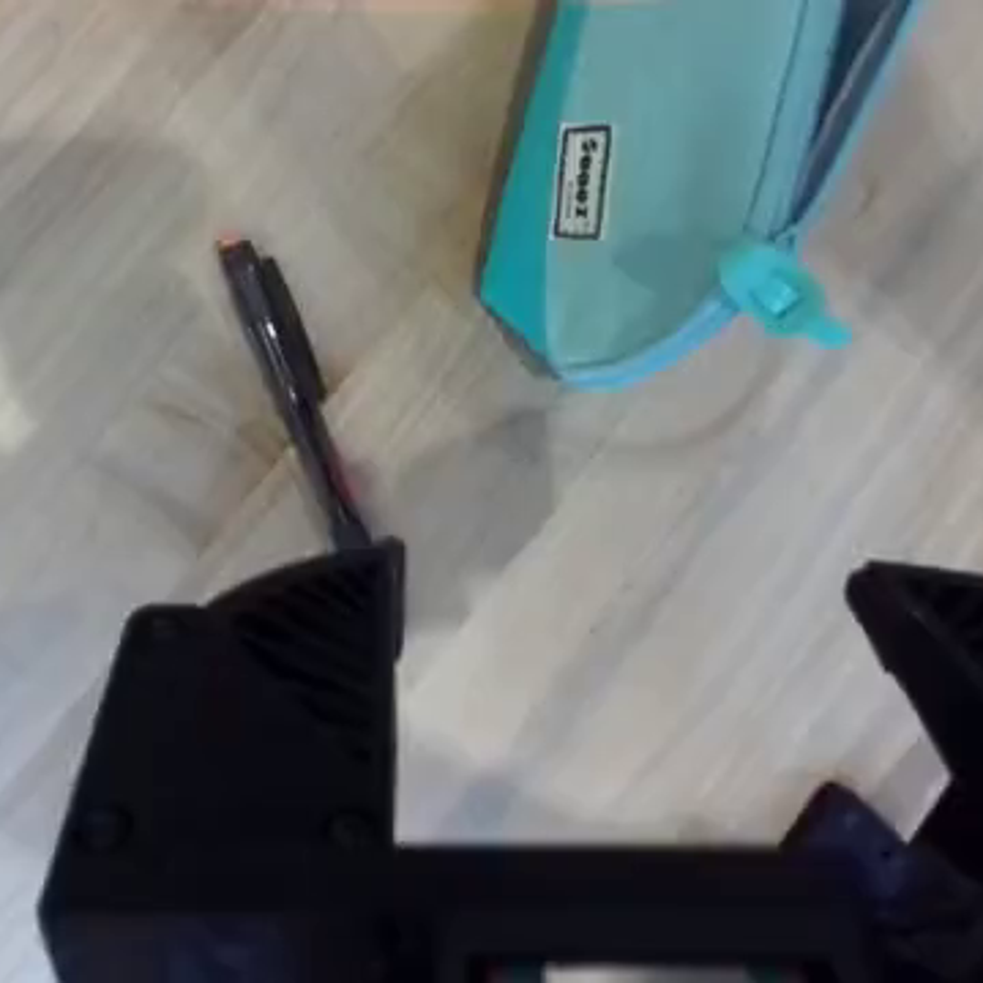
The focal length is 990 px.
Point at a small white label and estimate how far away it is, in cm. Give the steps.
Position in the image: (582, 181)
Edge pixels: (577, 239), (588, 125)
Size in the image = √((588 - 577)² + (239 - 125)²) = 115 px
True size ≈ 3.3 cm
Distance = focal length × true size / size in the image = 990 × 3.3 / 115 = 28.4 cm
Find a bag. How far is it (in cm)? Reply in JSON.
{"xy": [697, 105], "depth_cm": 26.4}
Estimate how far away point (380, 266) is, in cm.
32.3
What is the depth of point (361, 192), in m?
0.32
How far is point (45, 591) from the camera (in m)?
0.30
